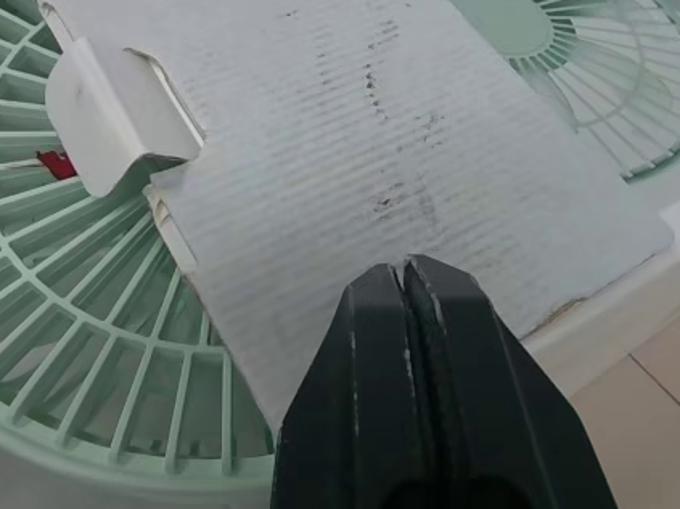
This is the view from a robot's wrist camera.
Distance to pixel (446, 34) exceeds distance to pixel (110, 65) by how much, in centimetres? 2.0 centimeters.
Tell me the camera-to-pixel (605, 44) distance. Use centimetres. 15.2 centimeters.
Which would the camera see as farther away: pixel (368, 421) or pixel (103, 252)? Pixel (103, 252).
